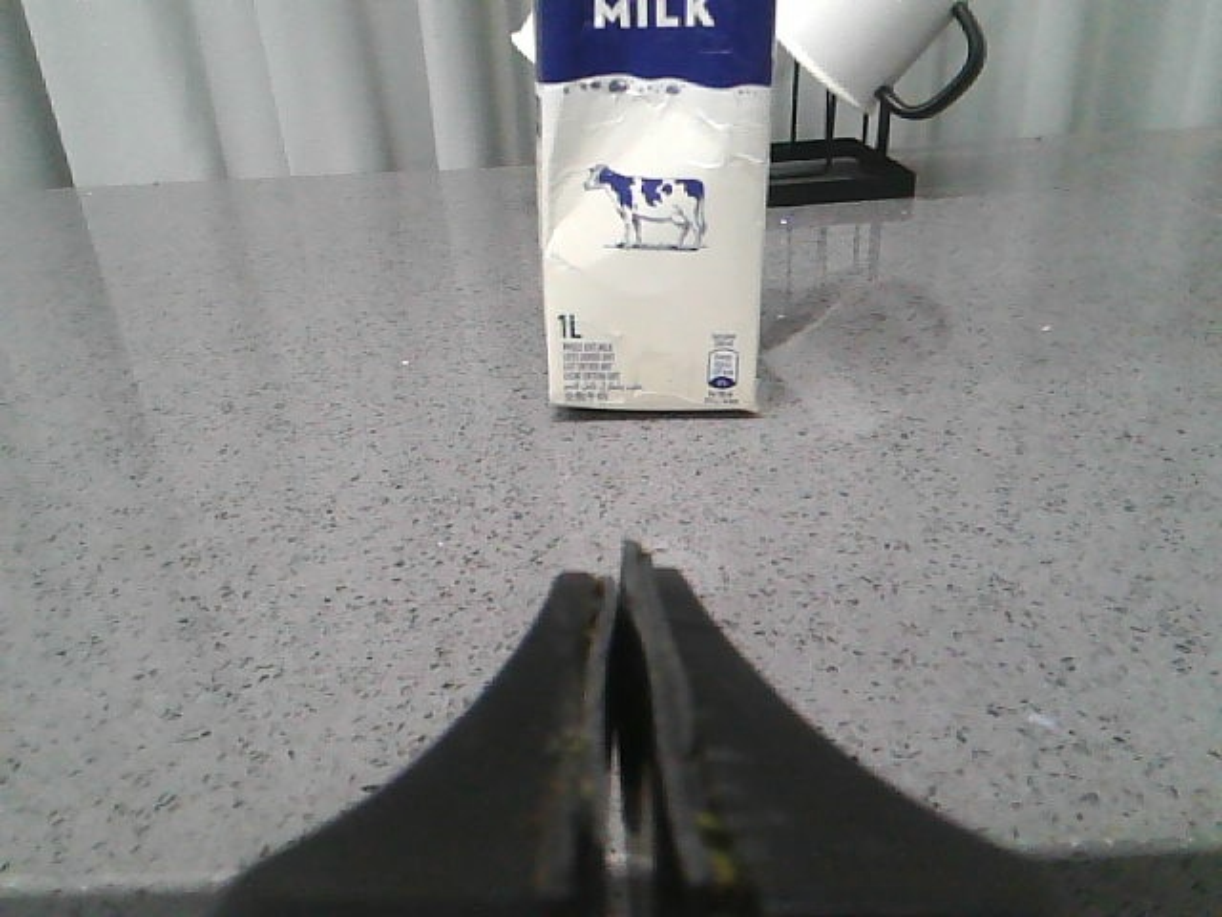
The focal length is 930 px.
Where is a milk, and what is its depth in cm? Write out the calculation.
Position in the image: (655, 100)
Edges: (539, 205), (764, 205)
Apparent size = 764 − 539 = 225 px
Real size ≈ 7.2 cm
Distance = focal length × real size ÷ apparent size = 930 × 7.2 ÷ 225 = 29.8 cm
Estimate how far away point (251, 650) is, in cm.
23.3
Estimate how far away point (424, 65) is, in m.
0.725
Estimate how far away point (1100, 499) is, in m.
0.275
